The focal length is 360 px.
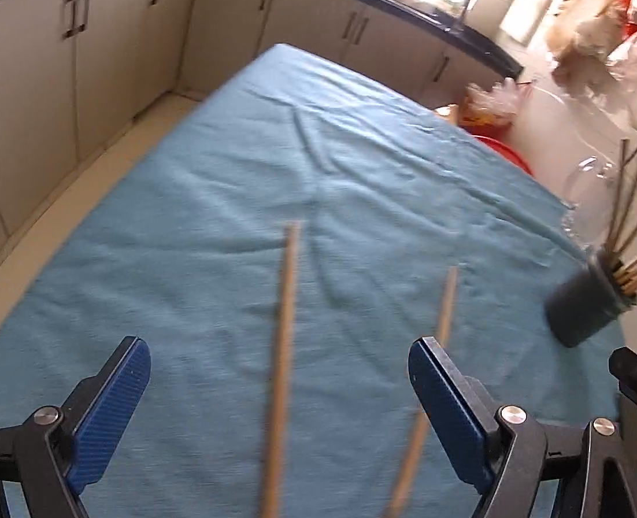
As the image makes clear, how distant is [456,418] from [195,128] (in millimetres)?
309

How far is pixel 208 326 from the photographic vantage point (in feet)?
0.638

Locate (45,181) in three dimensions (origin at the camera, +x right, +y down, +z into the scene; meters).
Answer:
(-0.848, -0.236, 0.850)

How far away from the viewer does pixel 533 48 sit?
3.602 ft

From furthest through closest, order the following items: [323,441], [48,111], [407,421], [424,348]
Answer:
[48,111] → [407,421] → [323,441] → [424,348]

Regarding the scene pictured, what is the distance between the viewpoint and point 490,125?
1.176 metres

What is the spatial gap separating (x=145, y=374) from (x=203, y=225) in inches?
5.95

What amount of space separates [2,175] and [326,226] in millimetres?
909

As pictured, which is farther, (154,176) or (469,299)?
(469,299)

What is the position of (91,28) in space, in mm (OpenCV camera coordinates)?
(-634, -661, 699)

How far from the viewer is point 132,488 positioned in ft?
0.410

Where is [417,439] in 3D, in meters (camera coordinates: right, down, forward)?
(0.066, 0.115, 0.201)

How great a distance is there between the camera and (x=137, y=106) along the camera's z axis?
124.1 centimetres

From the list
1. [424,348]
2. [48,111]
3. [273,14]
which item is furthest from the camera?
[273,14]

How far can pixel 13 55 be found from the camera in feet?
1.561

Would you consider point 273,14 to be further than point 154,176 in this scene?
Yes

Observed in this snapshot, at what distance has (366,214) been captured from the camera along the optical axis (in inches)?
12.40

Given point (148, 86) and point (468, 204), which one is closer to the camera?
point (468, 204)

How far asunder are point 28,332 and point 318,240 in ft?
0.689

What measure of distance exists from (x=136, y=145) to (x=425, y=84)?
123.1cm

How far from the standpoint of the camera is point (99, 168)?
1.106 meters

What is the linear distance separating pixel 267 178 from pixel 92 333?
18.9 cm

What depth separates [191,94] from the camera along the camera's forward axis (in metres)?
1.538
